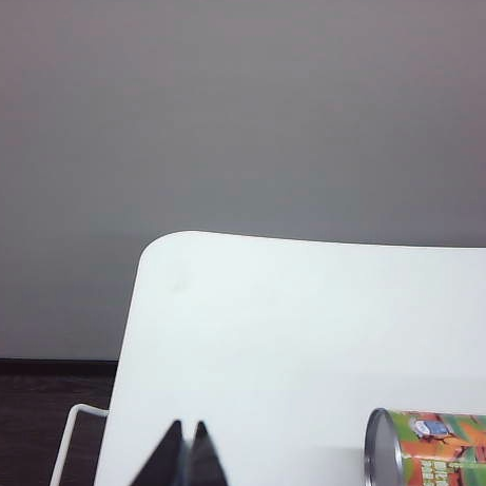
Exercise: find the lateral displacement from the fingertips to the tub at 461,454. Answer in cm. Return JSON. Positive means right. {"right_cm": 12.4}
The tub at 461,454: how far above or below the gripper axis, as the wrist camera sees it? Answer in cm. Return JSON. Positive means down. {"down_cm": 13.2}
